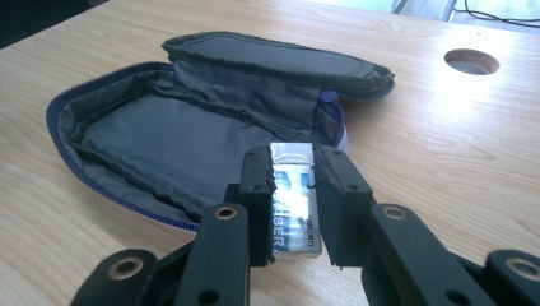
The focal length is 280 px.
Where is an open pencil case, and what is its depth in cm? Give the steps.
Position in the image: (191, 134)
Edge pixels: (86, 183), (340, 54)
Apparent size = √((340 − 86)² + (183 − 54)²) = 285 px
True size ≈ 23.2 cm
Depth = focal length × true size / apparent size = 280 × 23.2 / 285 = 22.8 cm
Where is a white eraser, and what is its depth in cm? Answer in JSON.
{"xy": [292, 196], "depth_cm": 9.4}
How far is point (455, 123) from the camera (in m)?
0.229
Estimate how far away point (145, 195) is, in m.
0.178
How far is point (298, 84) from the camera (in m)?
0.214
